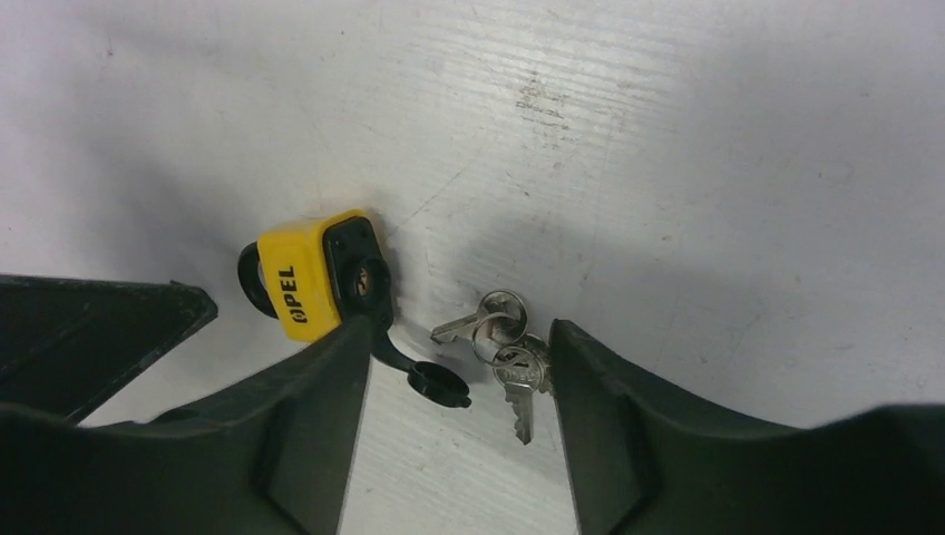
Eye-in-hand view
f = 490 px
Prompt: Align with the lock at (313, 272): left or right?
Response: left

Prompt: How far does the camera sit from the key at (500, 301)? No need to be exact.
Response: about 7 inches

Prompt: The key at (500, 301) is to the right of the end effector, true? Answer yes or no.
Response: yes

Prompt: distance from camera to the lock at (313, 272)? No need to be exact.
Response: about 6 inches

